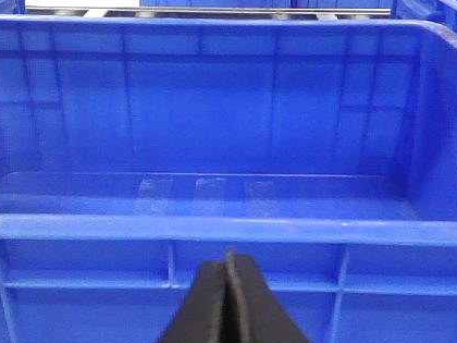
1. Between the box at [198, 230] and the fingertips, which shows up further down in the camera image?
The fingertips are further down in the camera image.
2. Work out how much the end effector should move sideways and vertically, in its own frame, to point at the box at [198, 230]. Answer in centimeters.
Move 1 centimeter to the left and 3 centimeters down.
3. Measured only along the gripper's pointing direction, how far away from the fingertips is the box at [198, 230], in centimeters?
Something like 8 centimeters.
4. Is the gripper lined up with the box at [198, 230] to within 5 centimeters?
Yep.
